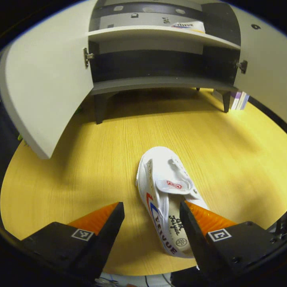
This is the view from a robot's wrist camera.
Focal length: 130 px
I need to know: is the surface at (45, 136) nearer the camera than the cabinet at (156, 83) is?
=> Yes
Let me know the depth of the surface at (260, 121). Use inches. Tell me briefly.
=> Along the camera's viewing axis, the surface at (260, 121) is 15.4 in out.
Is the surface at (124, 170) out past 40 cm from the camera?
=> No
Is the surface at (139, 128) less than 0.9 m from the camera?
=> Yes
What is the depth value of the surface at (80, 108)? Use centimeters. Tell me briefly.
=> The distance from the camera to the surface at (80, 108) is 43.3 cm.
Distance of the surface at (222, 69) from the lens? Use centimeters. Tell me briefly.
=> The z-distance from the camera to the surface at (222, 69) is 34.4 cm.
